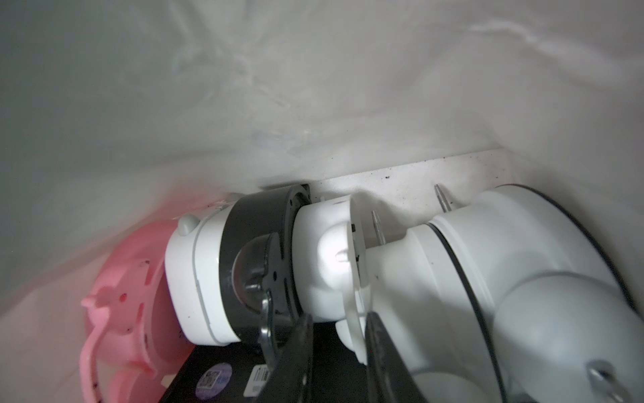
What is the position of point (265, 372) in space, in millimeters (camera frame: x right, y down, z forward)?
(-43, 107, 147)

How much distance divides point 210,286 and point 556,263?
18.3 cm

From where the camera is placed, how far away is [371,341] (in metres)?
0.083

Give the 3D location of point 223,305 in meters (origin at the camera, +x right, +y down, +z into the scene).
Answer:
(-0.064, 0.060, 0.132)

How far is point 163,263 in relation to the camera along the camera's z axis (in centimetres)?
15.4

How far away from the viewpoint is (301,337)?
8.1cm

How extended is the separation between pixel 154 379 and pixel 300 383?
5.29 inches

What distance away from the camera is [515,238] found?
0.388 ft

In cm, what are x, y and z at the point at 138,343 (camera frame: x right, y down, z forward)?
(-11.7, 8.3, 13.6)

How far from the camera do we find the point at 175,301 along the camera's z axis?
14.4cm

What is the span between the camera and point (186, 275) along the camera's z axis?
0.460 feet

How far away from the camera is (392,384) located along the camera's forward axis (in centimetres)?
6.3

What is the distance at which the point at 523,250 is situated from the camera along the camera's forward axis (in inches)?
4.51

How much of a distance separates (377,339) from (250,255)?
7.4 cm

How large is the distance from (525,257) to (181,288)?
196mm

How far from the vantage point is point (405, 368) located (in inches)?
2.71
